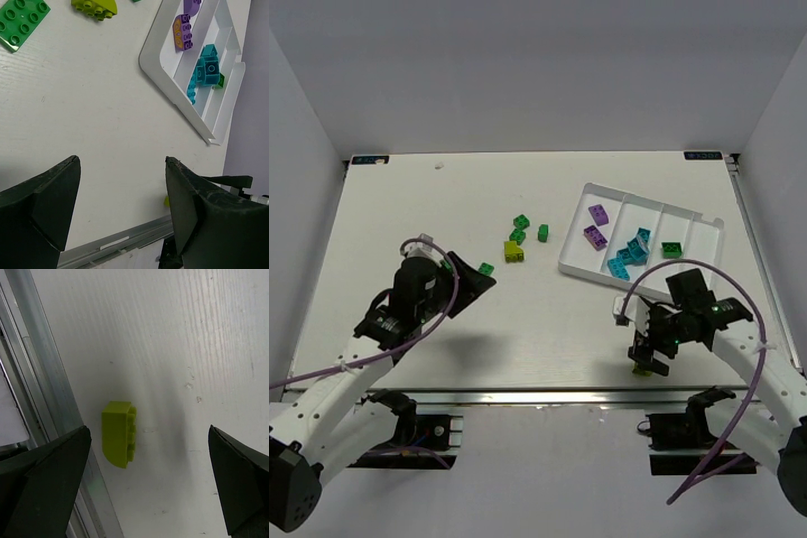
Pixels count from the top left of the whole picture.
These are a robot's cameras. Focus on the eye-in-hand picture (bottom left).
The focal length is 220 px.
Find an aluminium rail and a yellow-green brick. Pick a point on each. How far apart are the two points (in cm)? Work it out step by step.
Aluminium rail: pixel (29, 381), depth: about 18.7 cm
Yellow-green brick: pixel (119, 434), depth: about 16.8 cm
Difference across the image: about 9.2 cm
Depth difference = 18.7 - 16.8 = 1.9 cm
Distance = sqrt(difference across the image^2 + depth difference^2) = sqrt(9.2^2 + 1.9^2) = 9.4 cm
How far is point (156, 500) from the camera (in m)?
0.222
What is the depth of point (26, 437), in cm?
19.7
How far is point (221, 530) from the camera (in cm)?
23.3
